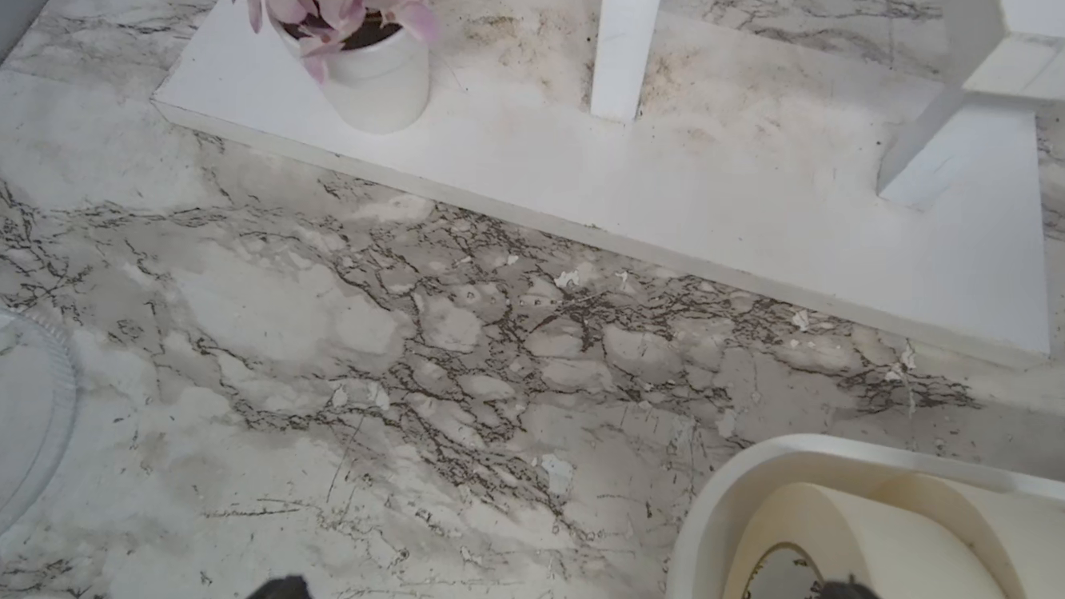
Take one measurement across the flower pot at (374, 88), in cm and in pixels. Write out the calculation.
Physical span ≈ 4.8 cm
Edges: (331, 103), (427, 69)
Span in the image = √((427 - 331)² + (103 - 69)²) = 102 px
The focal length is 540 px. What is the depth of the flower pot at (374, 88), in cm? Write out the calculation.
Depth = focal length × physical span / span in the image = 540 × 4.8 / 102 = 25.4 cm
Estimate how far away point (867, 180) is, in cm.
28.6
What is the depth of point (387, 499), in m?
0.23
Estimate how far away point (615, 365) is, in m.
0.26
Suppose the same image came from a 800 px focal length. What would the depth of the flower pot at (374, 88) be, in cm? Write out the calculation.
Depth = focal length × physical span / span in the image = 800 × 4.8 / 102 = 37.6 cm
